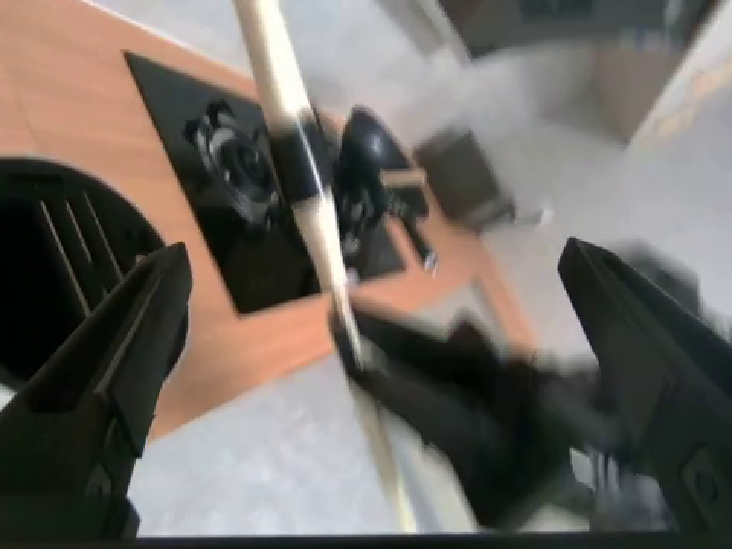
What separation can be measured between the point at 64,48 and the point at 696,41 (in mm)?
1054

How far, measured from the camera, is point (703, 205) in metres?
1.992

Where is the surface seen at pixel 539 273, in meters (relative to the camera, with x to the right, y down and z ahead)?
(0.748, -0.004, 2.186)

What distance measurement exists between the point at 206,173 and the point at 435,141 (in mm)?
1315

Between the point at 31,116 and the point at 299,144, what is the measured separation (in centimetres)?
46.8

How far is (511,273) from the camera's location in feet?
7.276

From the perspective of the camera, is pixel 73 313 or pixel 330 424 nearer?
pixel 73 313

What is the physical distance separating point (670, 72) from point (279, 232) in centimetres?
107.5

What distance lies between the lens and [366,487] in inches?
86.70

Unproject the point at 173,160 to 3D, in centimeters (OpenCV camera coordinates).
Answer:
(-26.1, -15.4, 65.1)

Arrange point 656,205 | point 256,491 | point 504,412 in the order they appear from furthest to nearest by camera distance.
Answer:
1. point 656,205
2. point 256,491
3. point 504,412

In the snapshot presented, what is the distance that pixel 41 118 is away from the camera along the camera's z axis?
0.491m

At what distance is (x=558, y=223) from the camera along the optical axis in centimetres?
215.3

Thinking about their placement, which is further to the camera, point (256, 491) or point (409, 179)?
point (256, 491)

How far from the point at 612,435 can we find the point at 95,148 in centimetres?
56.5

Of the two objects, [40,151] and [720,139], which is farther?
[720,139]

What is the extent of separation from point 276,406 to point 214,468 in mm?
379

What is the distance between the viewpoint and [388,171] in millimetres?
1030

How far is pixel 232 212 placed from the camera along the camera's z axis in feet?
2.385

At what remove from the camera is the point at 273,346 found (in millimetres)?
691

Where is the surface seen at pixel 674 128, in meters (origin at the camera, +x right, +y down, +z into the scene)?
(1.221, -0.578, 2.003)

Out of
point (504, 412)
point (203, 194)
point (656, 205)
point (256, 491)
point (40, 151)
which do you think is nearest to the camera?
point (504, 412)

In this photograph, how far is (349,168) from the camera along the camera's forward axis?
0.977 meters
